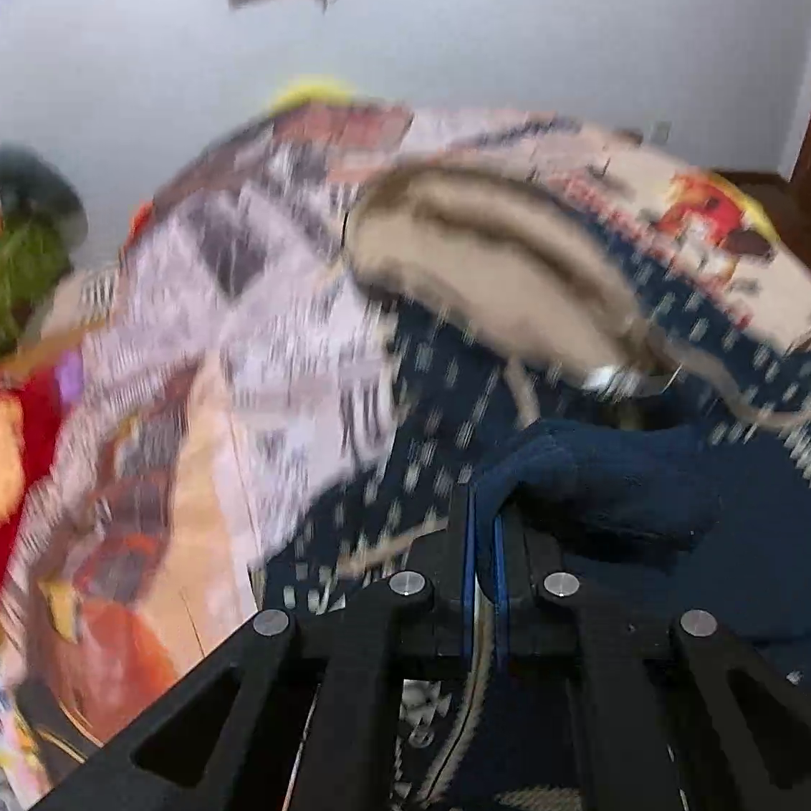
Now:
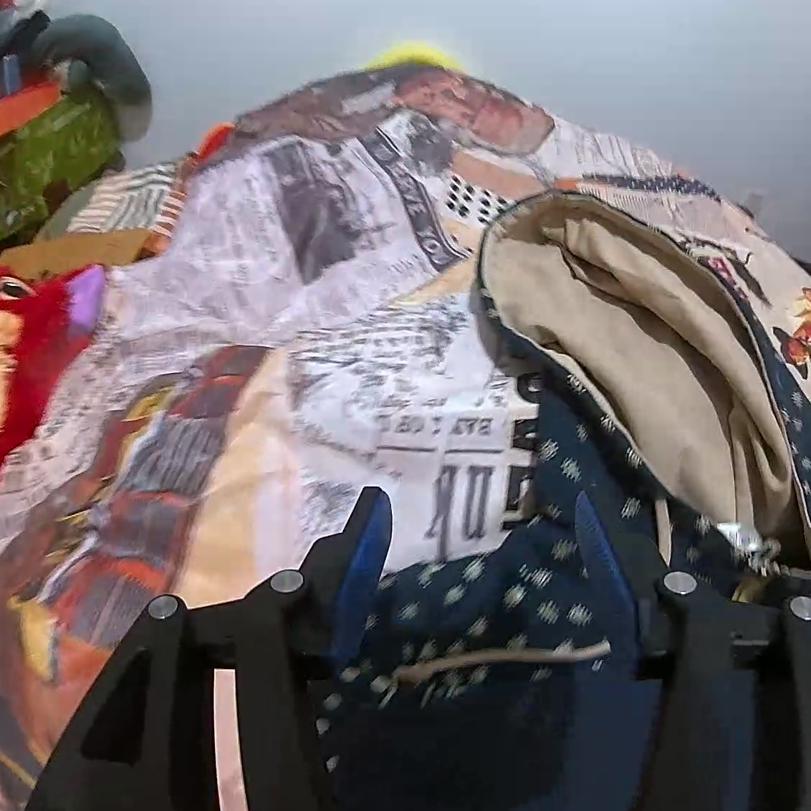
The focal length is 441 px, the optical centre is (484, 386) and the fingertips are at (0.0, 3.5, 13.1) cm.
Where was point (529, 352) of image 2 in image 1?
[378, 287]
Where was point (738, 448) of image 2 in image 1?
[585, 311]
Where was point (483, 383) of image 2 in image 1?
[356, 322]
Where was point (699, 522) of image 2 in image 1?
[550, 371]
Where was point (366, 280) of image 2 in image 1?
[278, 285]
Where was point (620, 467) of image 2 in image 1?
[469, 348]
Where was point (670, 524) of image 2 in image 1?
[529, 380]
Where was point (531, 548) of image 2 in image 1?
[413, 430]
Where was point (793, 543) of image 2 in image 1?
[657, 376]
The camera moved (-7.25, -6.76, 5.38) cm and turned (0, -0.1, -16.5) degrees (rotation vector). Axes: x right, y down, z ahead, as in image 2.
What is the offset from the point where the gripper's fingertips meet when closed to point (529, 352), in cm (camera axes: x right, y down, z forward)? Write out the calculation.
Match in image 1: (378, 287)
Lens distortion: small
Without the rotation = (378, 287) rotated by (0, 0.1, 16.5) degrees = (411, 261)
Parallax in x = 411 - 529 = -118 px
Pixels from centre = 411 - 484 = -73 px
Depth = (focal length × move right - pixels from centre × move ahead) / parallax = (441 × (-7.25) - (-73) × 5.38) / (-118) = (-3197.25 - (-392.74)) / (-118) = -2804.51 / (-118) = 23.8 cm
Right of the camera = (x - centre x) × depth / focal length = (529 - 484) × 23.8 / 441 = 2.4 cm
Down from the camera = (y - centre y) × depth / focal length = (352 - 386) × 23.8 / 441 = -1.8 cm
From the fingertips = (right, down, depth) - fingertips = (2.4, -1.8, 23.8) - (0.0, 3.5, 13.1) = (2.4, -5.3, 10.7) cm
Between the fingers? no
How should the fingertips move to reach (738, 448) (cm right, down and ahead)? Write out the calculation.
Match in image 1: (585, 311)
Lens distortion: too large to triangulate
Estimated depth ≈ 23.2 cm
Right of the camera ≈ 15.4 cm
Down from the camera ≈ 3.7 cm
From the fingertips = (right, down, depth) - fingertips = (15.4, 3.7, 23.2) - (0.0, 3.5, 13.1) = (15.4, 0.2, 10.1) cm
Between the fingers? no
